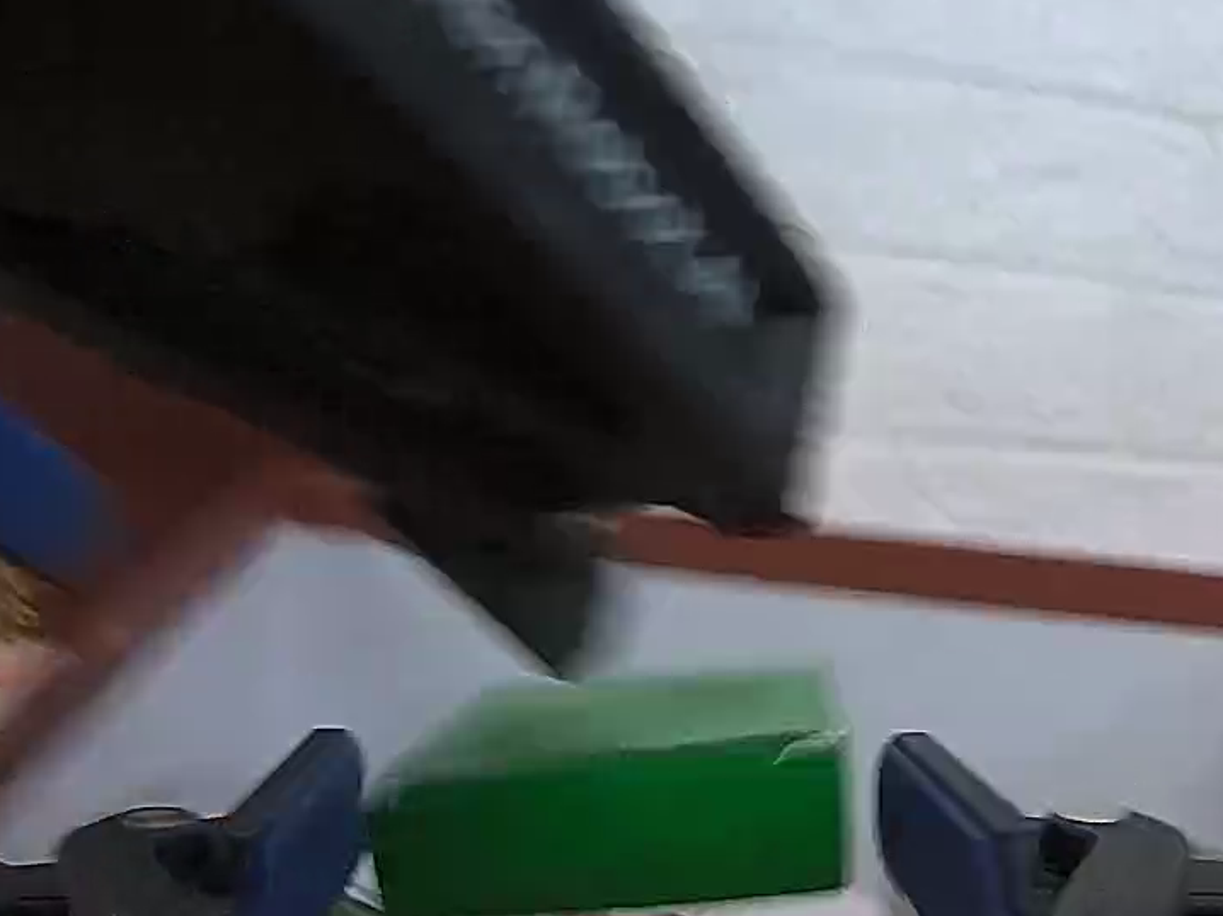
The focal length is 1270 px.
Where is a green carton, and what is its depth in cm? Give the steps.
Location: (617, 792)
Endpoints: (372, 818), (854, 773)
Apparent span = √((854 − 372)² + (818 − 773)²) = 484 px
Real span ≈ 4.8 cm
Depth = focal length × real span ÷ apparent span = 1270 × 4.8 ÷ 484 = 12.6 cm
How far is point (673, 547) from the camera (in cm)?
30.9
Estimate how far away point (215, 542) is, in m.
0.272
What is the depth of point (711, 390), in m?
0.067
